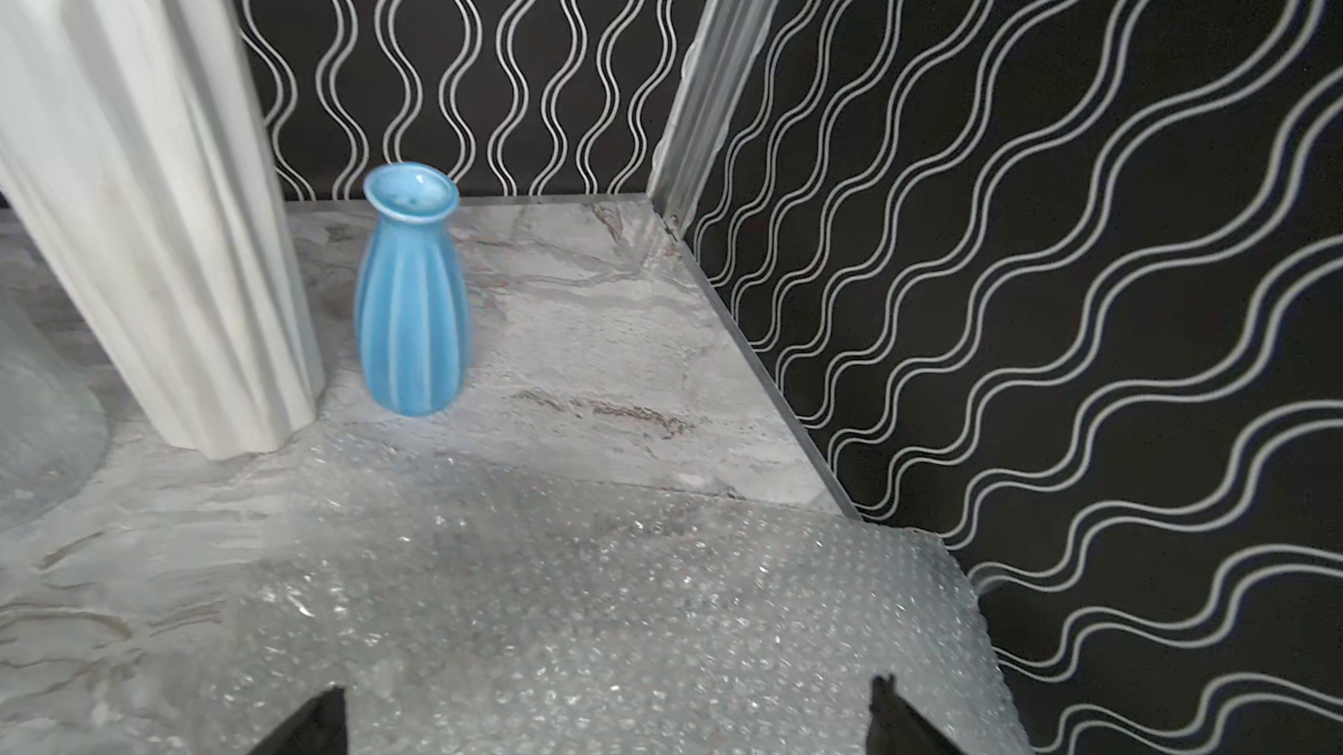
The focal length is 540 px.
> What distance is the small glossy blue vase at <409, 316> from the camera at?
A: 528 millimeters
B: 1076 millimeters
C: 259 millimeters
C
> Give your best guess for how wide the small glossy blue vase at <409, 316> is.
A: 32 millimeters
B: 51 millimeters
B
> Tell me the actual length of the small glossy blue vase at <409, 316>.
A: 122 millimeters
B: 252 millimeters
A
